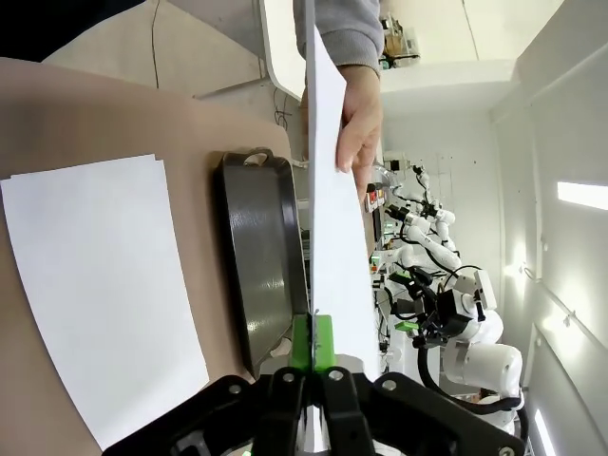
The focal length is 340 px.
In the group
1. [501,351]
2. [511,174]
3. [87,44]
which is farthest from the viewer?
[511,174]

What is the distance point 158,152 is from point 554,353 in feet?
13.462

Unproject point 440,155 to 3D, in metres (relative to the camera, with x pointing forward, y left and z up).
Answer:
(4.660, -2.029, 1.077)

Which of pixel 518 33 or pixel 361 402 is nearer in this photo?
pixel 361 402

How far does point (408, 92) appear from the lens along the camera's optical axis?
389.3 cm

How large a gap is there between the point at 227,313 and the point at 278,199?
0.983ft

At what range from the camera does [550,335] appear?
295.8cm

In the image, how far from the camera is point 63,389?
0.237m

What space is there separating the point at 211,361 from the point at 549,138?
12.363 ft

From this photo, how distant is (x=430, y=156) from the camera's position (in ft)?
15.424

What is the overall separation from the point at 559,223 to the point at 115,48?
392.7cm

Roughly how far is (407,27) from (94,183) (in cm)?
468.0

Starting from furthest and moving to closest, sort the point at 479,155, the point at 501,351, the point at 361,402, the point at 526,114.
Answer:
the point at 479,155, the point at 526,114, the point at 501,351, the point at 361,402

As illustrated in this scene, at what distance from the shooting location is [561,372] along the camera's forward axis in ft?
8.496

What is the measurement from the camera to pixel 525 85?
3.137 m

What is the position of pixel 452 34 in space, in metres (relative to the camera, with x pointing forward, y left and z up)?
(3.722, -2.003, 2.575)

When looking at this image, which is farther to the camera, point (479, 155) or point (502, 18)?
point (479, 155)

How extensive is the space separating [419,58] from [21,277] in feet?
14.814

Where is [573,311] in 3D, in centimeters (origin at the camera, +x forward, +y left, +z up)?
(249.1, -262.1, -79.4)

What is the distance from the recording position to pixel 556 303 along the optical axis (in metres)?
2.880

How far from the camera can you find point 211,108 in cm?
51.3

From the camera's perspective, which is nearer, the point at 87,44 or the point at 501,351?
the point at 501,351

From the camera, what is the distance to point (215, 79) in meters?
2.096
